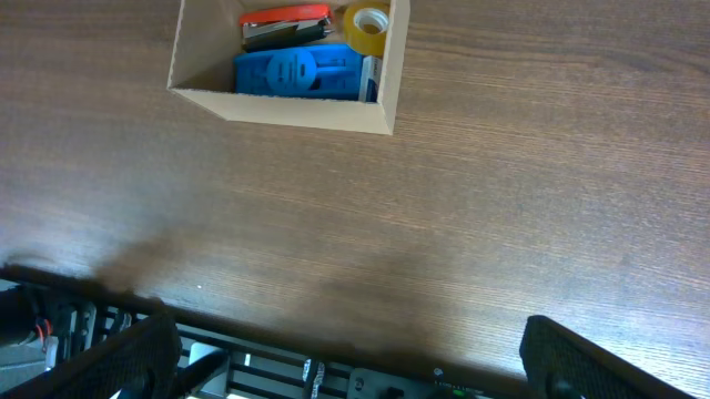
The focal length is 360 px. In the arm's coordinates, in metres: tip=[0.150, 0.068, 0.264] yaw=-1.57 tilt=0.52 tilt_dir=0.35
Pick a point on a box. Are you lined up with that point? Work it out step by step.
Box: pixel (208, 37)
Where the gripper would land: (405, 247)
Error right in the picture ≈ -0.193 m
Error up in the picture ≈ 0.210 m
Picture right, in the arm's axes = (cos(yaw), sin(yaw)) = (cos(-1.57), sin(-1.57)) = (0.001, -1.000)
Picture up, in the arm's axes = (-sin(yaw), cos(yaw)) = (1.000, 0.001)
Move = error right × picture right + error up × picture up = -0.193 × (0.001, -1.000) + 0.210 × (1.000, 0.001) = (0.210, 0.193) m
New position = tip + move = (0.150, 0.068) + (0.210, 0.193) = (0.360, 0.261) m
Length of the move = √(0.210² + 0.193²) = 0.285 m
Lined up (within 0.02 m)? 0.285 ≥ 0.02, so no
